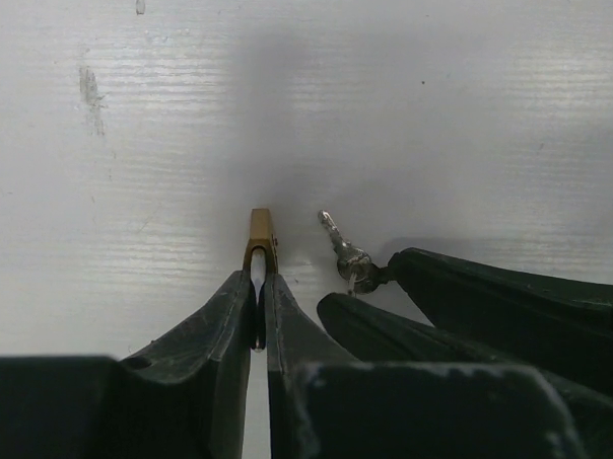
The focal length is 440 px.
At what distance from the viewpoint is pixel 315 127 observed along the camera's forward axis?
0.175 metres

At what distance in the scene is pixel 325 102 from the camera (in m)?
0.173

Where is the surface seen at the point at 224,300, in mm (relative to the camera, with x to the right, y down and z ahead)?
(-21, 18, 112)

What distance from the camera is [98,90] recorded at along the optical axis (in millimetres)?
162

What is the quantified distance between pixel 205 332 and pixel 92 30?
0.423ft

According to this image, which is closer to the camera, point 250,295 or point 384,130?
point 250,295

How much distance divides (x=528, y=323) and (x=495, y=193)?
0.064 metres

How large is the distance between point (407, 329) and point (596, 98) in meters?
0.128

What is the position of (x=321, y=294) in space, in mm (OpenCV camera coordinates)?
(6, 29, 197)

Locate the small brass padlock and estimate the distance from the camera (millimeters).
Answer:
(260, 231), 155 millimeters

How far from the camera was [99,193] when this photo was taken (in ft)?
0.569

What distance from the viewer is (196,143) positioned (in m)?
0.172

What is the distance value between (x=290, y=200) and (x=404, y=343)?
0.256ft

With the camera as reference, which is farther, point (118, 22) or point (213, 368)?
point (118, 22)

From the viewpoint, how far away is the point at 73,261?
0.181 metres

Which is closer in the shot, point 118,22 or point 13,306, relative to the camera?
point 118,22

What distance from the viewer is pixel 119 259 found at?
0.183 meters

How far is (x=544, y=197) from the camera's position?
193 millimetres
